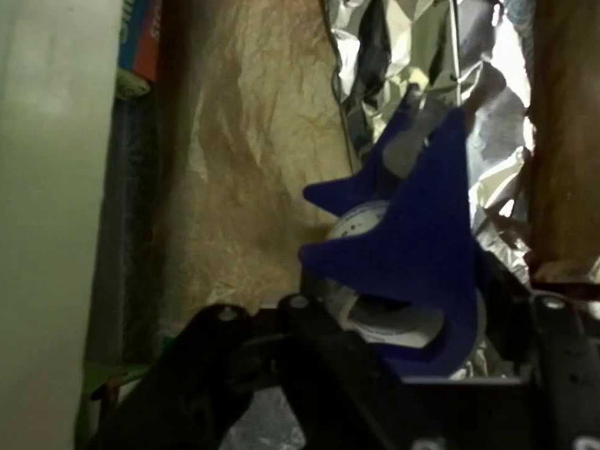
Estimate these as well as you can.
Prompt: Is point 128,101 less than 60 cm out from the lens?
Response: Yes

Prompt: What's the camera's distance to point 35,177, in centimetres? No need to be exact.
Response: 12

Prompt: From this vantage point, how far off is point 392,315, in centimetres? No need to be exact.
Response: 16

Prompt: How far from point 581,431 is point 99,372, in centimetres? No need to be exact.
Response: 21

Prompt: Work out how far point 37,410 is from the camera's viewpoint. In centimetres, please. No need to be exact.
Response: 12

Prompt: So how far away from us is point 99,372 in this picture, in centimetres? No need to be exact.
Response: 22

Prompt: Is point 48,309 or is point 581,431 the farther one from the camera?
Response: point 48,309

